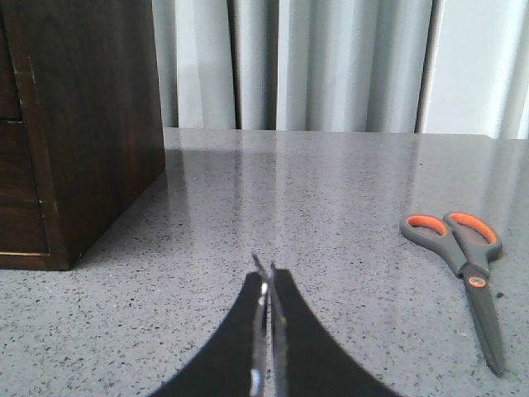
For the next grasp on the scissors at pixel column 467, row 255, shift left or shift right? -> Right.
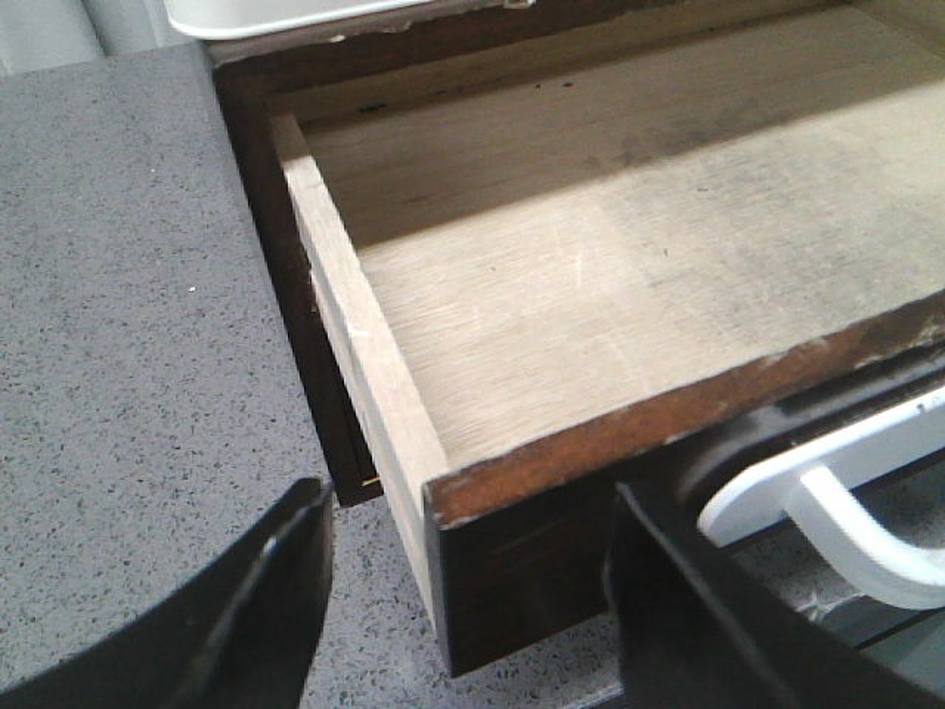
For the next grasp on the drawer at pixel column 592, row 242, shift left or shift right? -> Right.
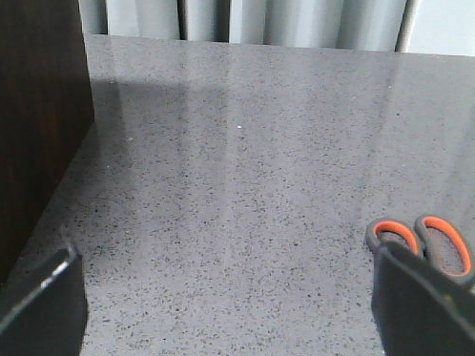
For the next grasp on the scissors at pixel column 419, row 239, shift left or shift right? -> Right.
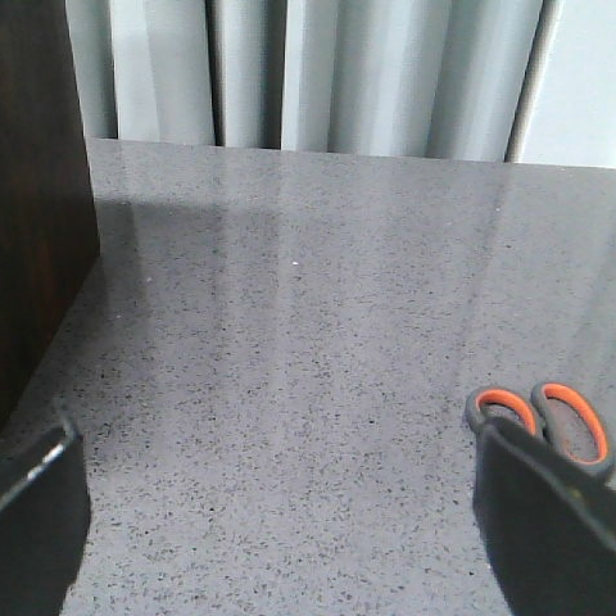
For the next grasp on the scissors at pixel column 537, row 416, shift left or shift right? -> Right.
